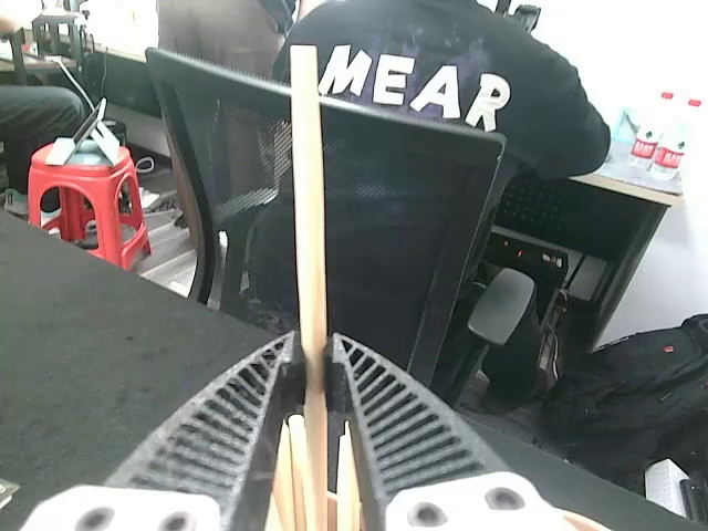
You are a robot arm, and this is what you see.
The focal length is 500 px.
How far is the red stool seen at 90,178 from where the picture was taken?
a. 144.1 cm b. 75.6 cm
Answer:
a. 144.1 cm
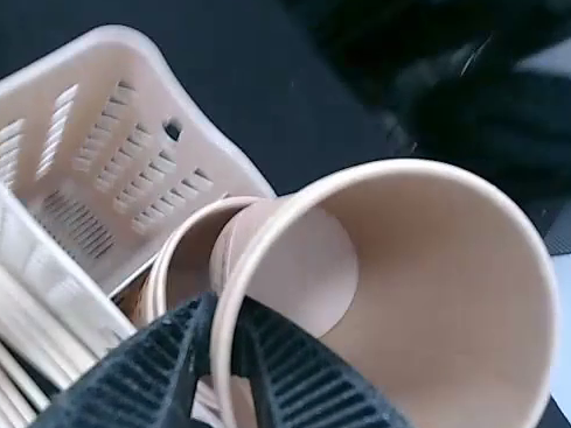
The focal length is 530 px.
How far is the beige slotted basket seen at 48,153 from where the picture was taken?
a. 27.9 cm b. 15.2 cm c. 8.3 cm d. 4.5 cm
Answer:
a. 27.9 cm
